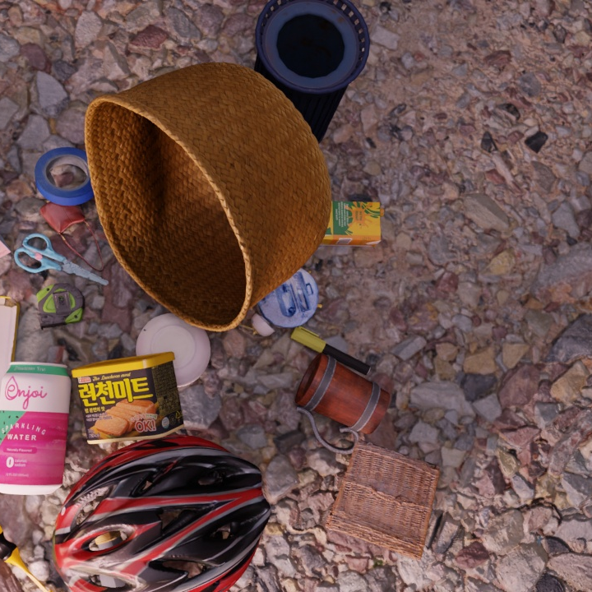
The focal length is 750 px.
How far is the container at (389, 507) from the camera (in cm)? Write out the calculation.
Edges: (341, 483), (431, 514)
Actual span across the line of sight ≈ 12.2 cm
Apparent span = √((431 − 341)² + (514 − 483)²) = 95 px
Distance from the camera = focal length × actual span / apparent span = 750 × 12.2 / 95 = 96.3 cm
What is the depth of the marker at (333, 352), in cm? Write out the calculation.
Edges: (292, 330), (369, 371)
Actual span across the line of sight ≈ 12.7 cm
Apparent span = √((369 − 292)² + (371 − 330)²) = 87 px
Distance from the camera = focal length × actual span / apparent span = 750 × 12.7 / 87 = 109.5 cm
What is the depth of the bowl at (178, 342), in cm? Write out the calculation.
Edges: (146, 323), (205, 369)
Actual span across the line of sight ≈ 10.4 cm
Apparent span = √((205 − 146)² + (369 − 323)²) = 75 px
Distance from the camera = focal length × actual span / apparent span = 750 × 10.4 / 75 = 104.0 cm
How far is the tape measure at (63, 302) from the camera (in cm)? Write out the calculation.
Edges: (37, 304), (84, 304)
Actual span across the line of sight ≈ 6.6 cm
Apparent span = 84 − 37 = 47 px
Distance from the camera = focal length × actual span / apparent span = 750 × 6.6 / 47 = 105.3 cm
